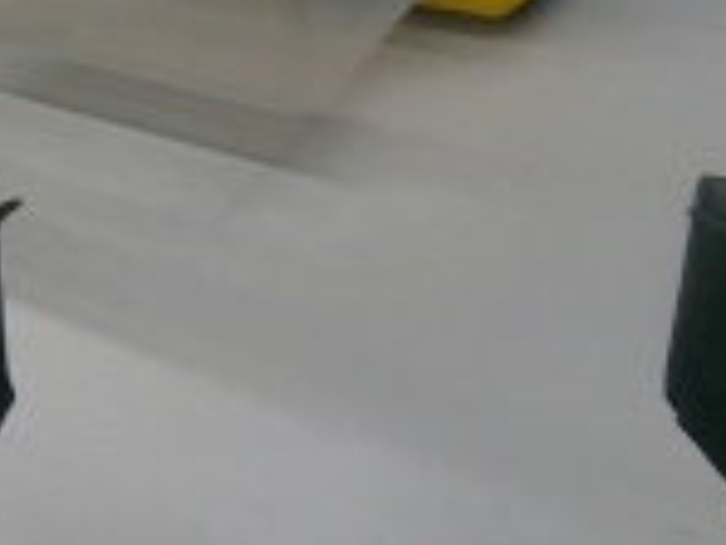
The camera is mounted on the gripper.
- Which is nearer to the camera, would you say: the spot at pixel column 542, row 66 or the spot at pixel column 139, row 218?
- The spot at pixel column 139, row 218
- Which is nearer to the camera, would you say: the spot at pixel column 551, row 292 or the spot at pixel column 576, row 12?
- The spot at pixel column 551, row 292
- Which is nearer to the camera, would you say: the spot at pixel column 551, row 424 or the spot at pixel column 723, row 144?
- The spot at pixel column 551, row 424
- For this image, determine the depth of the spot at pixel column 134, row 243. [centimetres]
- 23.9 cm
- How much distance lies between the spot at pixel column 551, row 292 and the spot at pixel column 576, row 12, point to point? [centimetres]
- 12.6 cm
